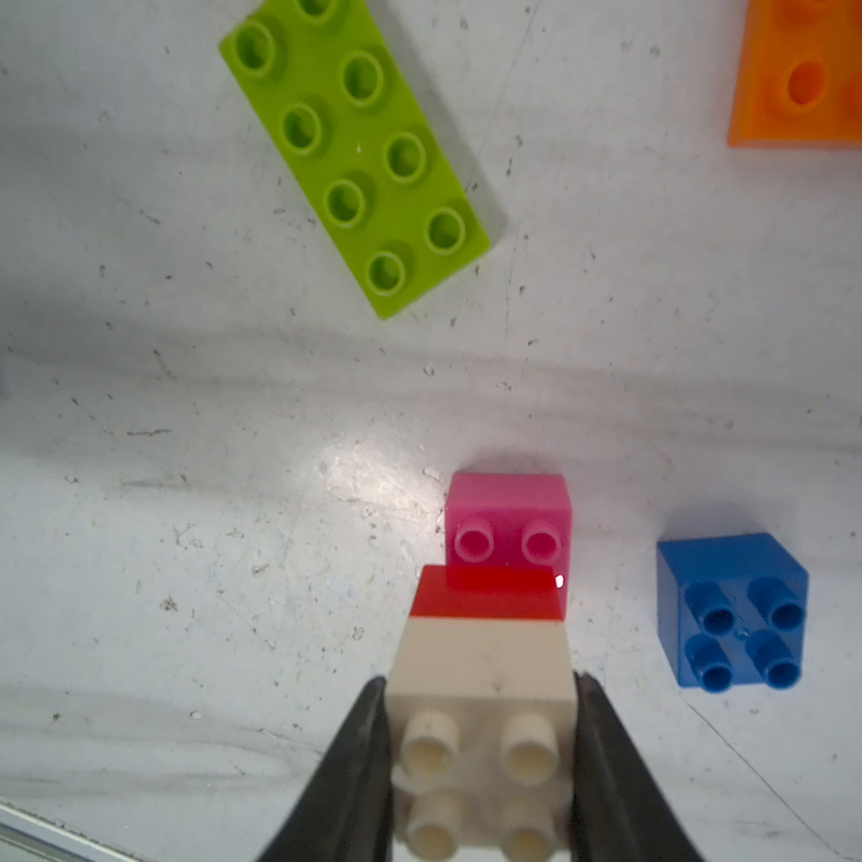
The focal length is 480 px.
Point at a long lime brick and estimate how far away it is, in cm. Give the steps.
Position in the image: (355, 150)
Endpoints: (295, 178), (419, 104)
Apparent size = √((419 − 295)² + (178 − 104)²) = 144 px
Physical size ≈ 3.1 cm
Distance = focal length × physical size / apparent size = 480 × 3.1 / 144 = 10.3 cm
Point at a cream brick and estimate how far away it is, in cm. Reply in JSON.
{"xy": [483, 660], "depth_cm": 8.6}
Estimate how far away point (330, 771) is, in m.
0.07
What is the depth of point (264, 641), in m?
0.15
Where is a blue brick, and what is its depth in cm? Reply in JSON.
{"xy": [733, 608], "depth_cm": 12.0}
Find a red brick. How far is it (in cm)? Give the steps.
Position in the image: (487, 592)
Endpoints: (417, 590), (565, 593)
Apparent size = √((565 − 417)² + (593 − 590)²) = 148 px
Physical size ≈ 3.2 cm
Distance = focal length × physical size / apparent size = 480 × 3.2 / 148 = 10.4 cm
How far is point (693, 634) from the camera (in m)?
0.12
